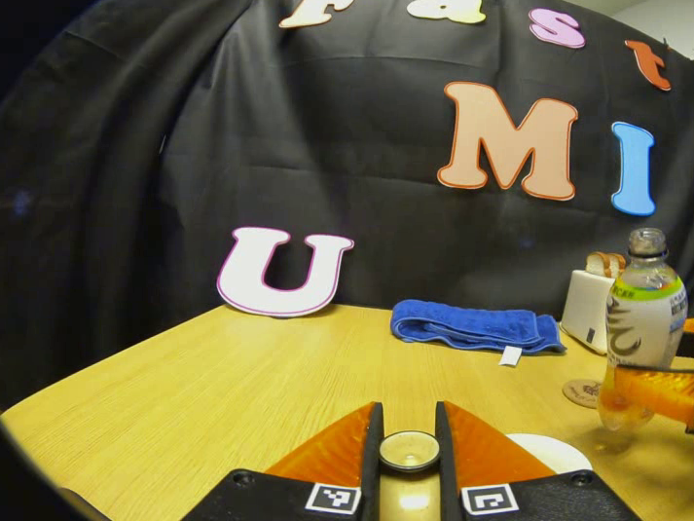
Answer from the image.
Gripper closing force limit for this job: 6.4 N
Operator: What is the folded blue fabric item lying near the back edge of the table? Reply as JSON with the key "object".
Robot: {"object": "towel"}
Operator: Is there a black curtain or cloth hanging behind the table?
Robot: Yes, there is.
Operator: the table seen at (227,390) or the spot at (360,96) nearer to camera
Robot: The table seen at (227,390).
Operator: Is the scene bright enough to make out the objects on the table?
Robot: Yes, it's well lit.
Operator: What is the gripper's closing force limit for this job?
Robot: 6.4 N
